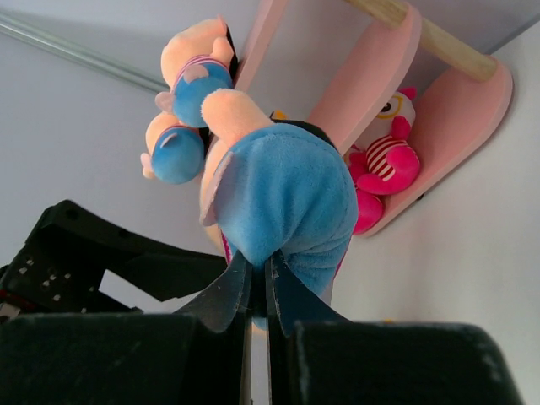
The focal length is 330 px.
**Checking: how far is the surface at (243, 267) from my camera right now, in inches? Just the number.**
4.3

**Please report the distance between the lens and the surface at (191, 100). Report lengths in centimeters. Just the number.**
40.8

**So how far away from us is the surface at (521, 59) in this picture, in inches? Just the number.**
18.2

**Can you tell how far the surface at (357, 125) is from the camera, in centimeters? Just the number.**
44.8

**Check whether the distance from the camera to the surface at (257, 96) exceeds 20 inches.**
yes

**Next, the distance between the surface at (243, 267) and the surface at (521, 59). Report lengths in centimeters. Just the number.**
55.7

